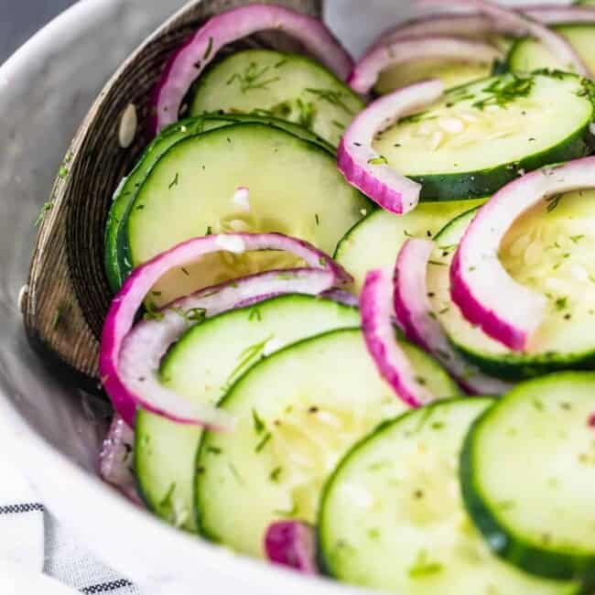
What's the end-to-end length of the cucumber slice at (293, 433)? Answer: 44mm.
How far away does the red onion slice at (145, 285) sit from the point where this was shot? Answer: 250mm.
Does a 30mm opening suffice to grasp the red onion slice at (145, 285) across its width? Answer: No.
